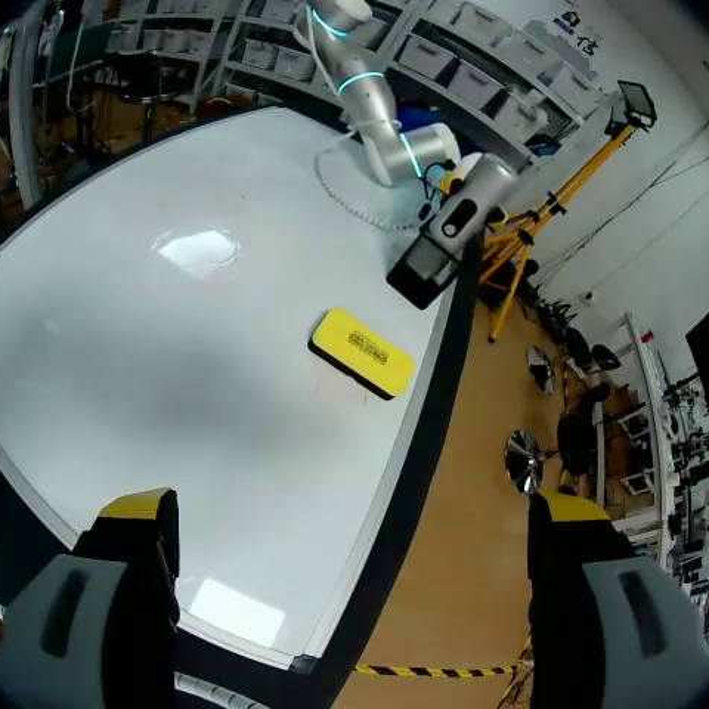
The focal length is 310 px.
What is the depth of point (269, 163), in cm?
45.1
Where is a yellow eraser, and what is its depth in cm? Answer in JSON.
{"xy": [350, 346], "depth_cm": 31.5}
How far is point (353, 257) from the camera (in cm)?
41.7
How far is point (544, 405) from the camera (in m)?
1.807
